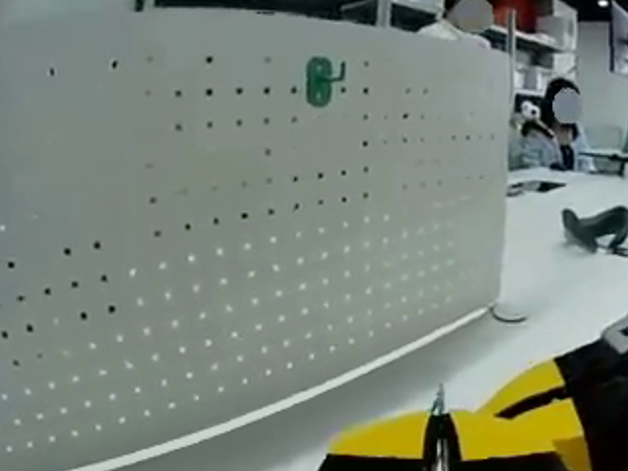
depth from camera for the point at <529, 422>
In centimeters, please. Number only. 10.6
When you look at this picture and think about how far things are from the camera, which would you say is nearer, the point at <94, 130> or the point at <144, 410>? point at <94, 130>
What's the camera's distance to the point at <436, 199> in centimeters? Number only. 46.9
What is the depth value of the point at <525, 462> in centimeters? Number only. 6.8
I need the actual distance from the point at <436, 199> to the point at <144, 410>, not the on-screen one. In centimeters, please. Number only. 38.4
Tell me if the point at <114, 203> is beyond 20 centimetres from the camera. yep
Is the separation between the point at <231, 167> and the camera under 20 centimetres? nope
